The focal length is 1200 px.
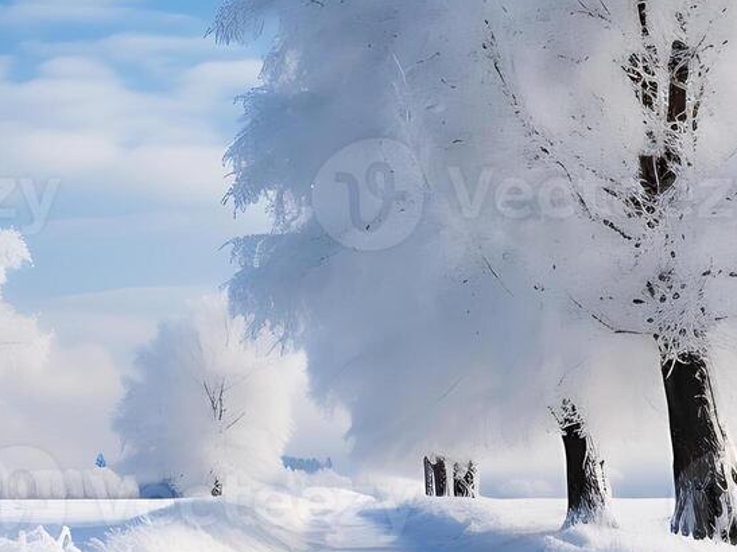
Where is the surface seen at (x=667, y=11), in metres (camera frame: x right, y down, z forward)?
(3.64, -3.31, 15.69)

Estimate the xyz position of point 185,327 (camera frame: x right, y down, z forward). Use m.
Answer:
(-8.43, 2.38, 54.47)

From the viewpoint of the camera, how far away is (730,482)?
15830mm

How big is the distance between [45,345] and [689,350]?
83.9 ft

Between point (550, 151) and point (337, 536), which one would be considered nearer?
point (550, 151)

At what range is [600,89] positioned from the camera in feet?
52.7

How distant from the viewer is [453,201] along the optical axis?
15.1m

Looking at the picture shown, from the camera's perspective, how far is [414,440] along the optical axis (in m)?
19.9

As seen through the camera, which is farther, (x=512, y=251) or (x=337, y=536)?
(x=337, y=536)

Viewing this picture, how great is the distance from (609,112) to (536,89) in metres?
1.23

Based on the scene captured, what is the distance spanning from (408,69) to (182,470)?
126 feet

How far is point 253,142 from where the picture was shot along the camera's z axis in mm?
19637

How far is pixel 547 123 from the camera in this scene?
1393 centimetres

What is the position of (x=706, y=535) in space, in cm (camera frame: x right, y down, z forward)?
(399, 312, 1556)

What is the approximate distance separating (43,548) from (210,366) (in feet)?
153

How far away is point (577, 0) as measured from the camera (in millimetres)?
15907

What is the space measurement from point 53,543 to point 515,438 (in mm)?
12146

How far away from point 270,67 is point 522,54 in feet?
22.0

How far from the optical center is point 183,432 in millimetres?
52719

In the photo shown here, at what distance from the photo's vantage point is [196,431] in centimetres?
5278
